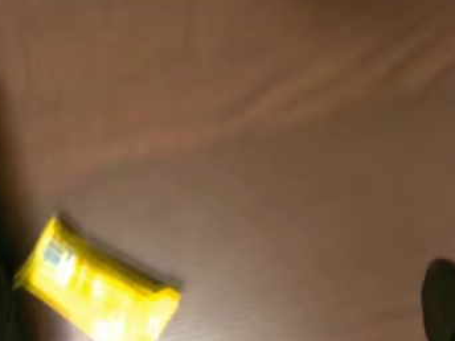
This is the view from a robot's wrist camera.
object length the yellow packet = 116 mm
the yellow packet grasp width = 57 mm
